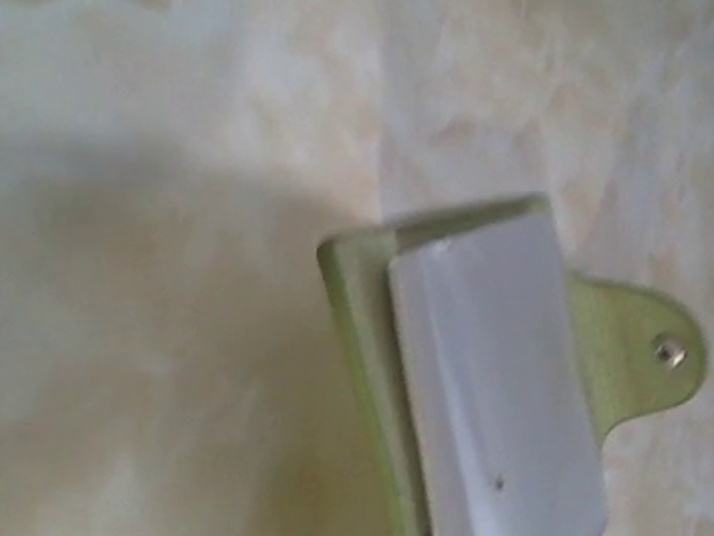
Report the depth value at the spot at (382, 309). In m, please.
0.112 m

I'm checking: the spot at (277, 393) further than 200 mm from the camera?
no

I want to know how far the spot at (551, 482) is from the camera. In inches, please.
8.0 in

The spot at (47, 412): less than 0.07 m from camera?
no

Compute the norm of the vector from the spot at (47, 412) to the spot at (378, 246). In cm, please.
5.9 cm

